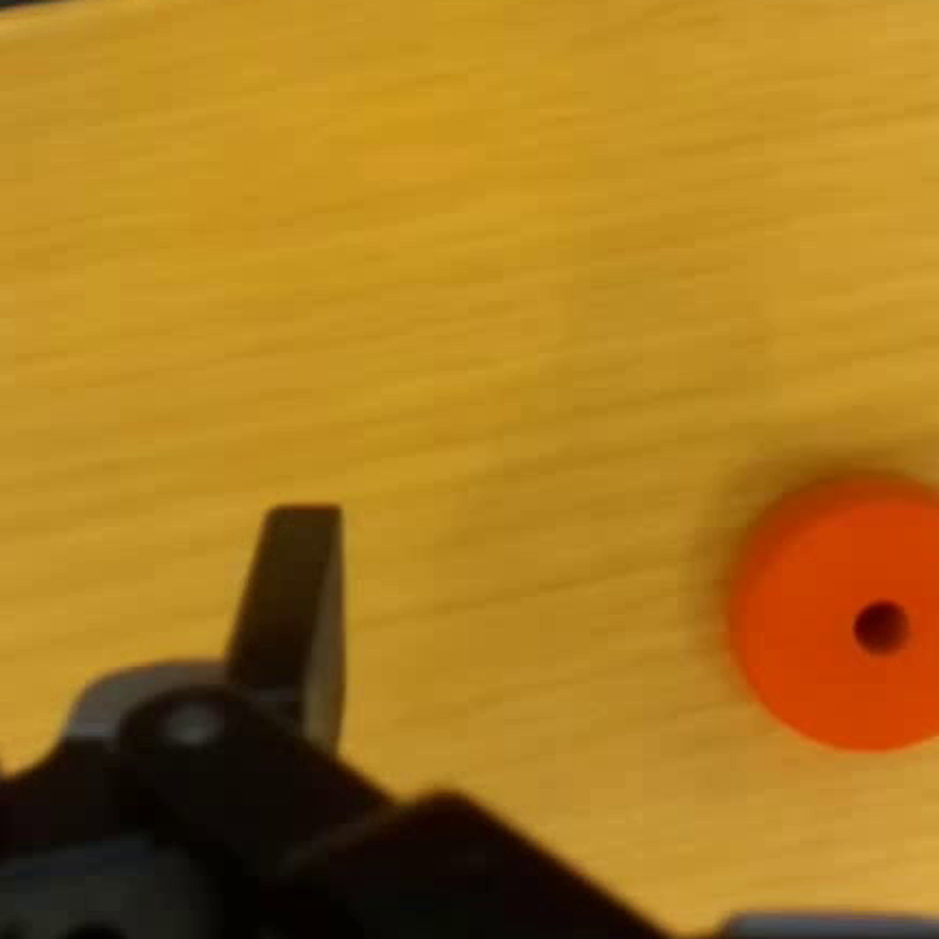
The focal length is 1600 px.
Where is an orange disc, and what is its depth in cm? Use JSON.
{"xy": [870, 589], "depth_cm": 20.6}
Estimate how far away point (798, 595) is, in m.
0.207
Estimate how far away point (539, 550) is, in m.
0.214
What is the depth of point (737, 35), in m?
0.200
